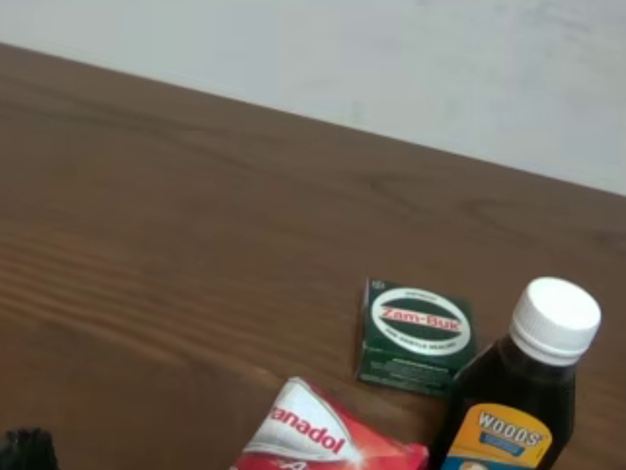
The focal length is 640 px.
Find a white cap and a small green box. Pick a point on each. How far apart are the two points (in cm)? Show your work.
White cap: pixel (554, 328), depth ≈ 23.0 cm
Small green box: pixel (420, 342), depth ≈ 33.5 cm
Offset across the image ≈ 4.3 cm
Depth offset = 33.5 - 23.0 = 10.5 cm
Distance = √(offset across the image² + depth offset²) = √(4.3² + 10.5²) = 11.3 cm
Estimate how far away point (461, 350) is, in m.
0.336
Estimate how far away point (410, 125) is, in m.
0.612
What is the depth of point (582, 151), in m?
0.597
